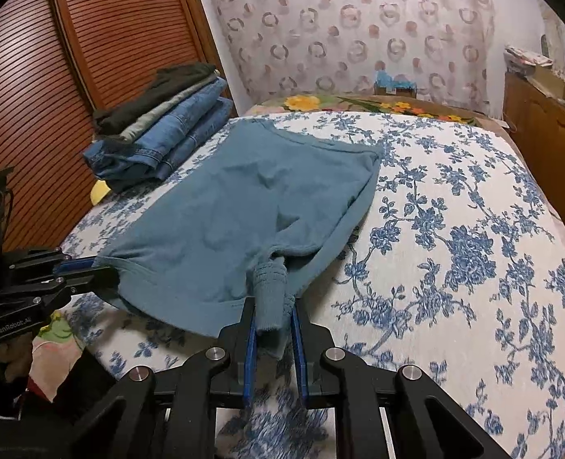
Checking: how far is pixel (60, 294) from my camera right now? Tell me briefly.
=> From where the picture was taken, pixel (60, 294) is about 0.133 m away.
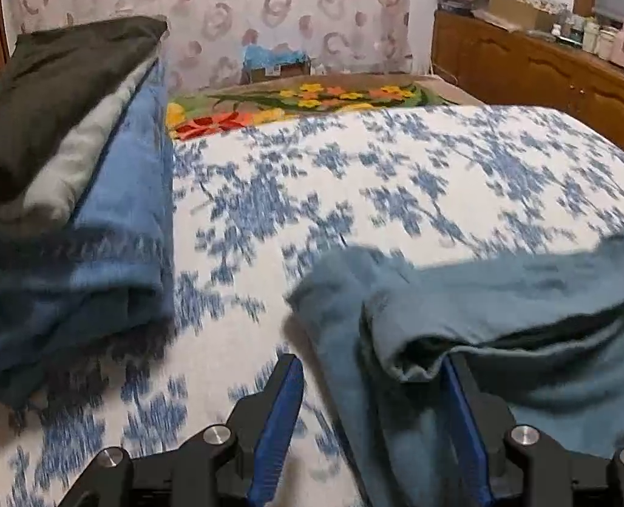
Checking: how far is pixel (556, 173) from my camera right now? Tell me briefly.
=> From where the picture was taken, pixel (556, 173) is about 0.283 m away.
